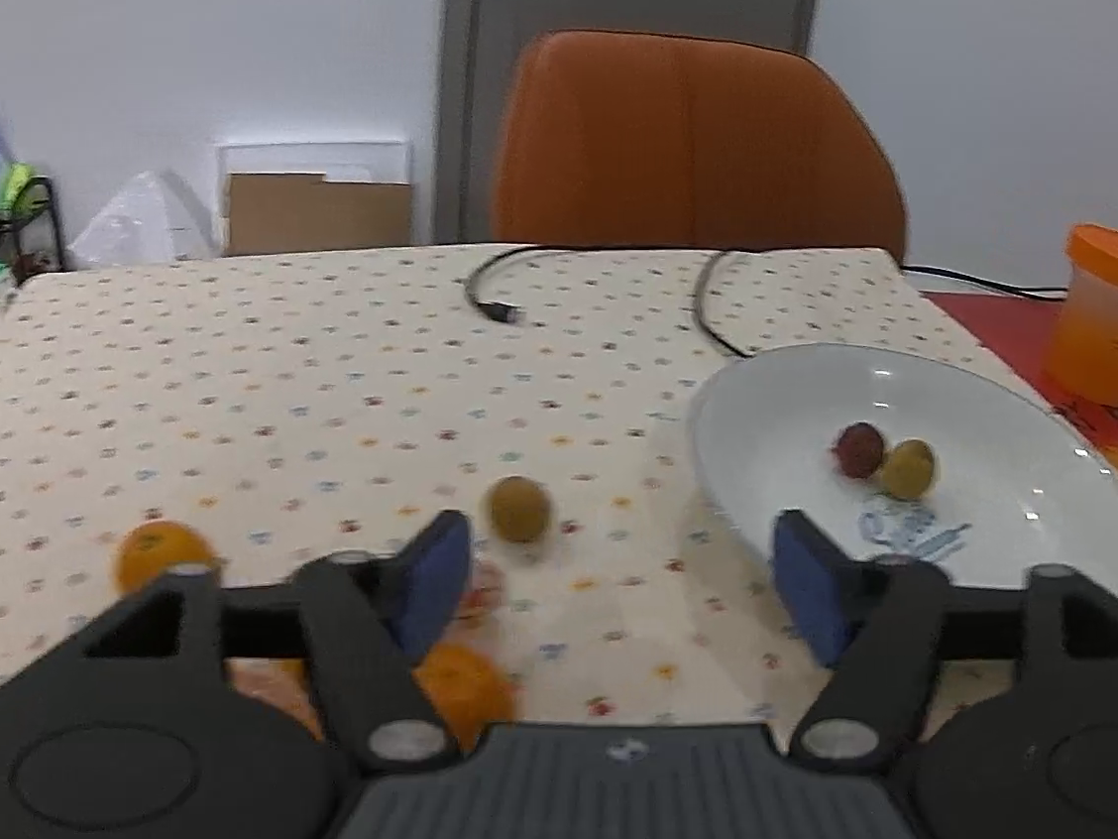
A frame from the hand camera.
Would you say the brownish-yellow fruit at (514, 504) is wider than 0.5 in? (yes/no)

yes

Can you tell how far the brownish-yellow fruit at (514, 504) is from the camera in inches?

approx. 10.9 in

Quick check: how far is the plastic bag at (146, 226) from the small orange at (163, 544) in inches?

approx. 57.1 in

